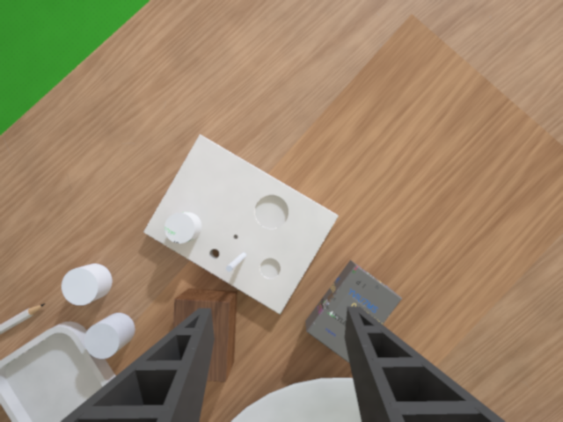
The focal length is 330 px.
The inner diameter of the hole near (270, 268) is 0.7 in.
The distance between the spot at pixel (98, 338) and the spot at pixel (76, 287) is 1.7 in.
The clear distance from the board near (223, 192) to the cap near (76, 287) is 1.9 in.
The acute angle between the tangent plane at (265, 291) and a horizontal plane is 0 deg.
